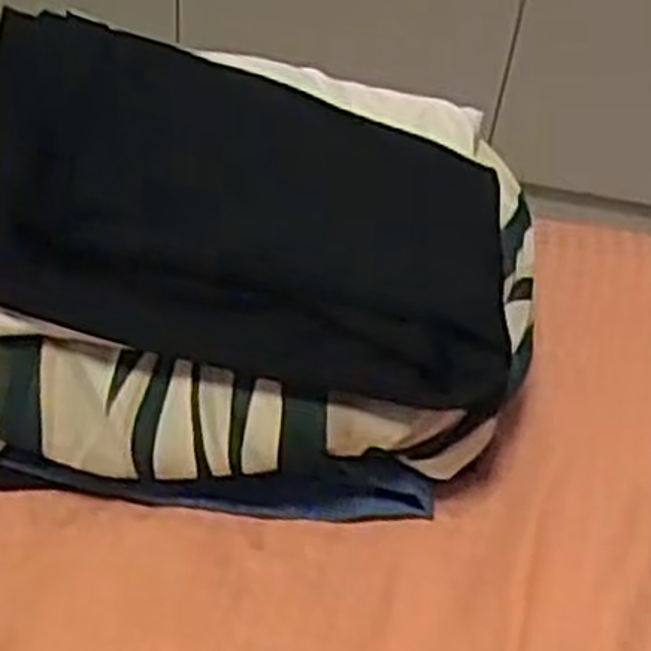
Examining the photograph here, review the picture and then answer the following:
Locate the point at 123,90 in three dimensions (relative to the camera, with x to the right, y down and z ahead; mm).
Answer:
(-98, -113, 528)

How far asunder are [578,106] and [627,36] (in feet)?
0.468

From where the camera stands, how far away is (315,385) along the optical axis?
0.491 m

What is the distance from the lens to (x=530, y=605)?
0.525 metres

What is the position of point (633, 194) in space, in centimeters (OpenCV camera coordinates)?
(40.6, -17.2, 146.9)

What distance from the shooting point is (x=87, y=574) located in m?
0.521

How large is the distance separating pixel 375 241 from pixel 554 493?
168 millimetres

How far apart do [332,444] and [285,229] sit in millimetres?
102

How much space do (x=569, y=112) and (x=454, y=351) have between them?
87.7 cm

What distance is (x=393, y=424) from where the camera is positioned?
501 mm

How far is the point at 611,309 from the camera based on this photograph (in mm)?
674

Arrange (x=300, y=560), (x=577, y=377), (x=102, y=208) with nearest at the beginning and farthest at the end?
(x=102, y=208), (x=300, y=560), (x=577, y=377)

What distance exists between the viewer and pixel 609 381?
0.634 meters

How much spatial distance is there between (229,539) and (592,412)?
216mm

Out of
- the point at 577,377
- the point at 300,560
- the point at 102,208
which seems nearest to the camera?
the point at 102,208

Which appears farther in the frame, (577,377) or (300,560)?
(577,377)

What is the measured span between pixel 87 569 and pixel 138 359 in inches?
4.15

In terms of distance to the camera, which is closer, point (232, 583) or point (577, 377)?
point (232, 583)

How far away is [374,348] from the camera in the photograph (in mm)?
481

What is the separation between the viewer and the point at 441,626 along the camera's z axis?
0.517 metres

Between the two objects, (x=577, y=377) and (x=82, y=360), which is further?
(x=577, y=377)

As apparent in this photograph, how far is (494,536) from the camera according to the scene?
55.3 cm

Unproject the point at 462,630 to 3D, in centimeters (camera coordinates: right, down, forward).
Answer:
(6.4, 14.3, 51.6)
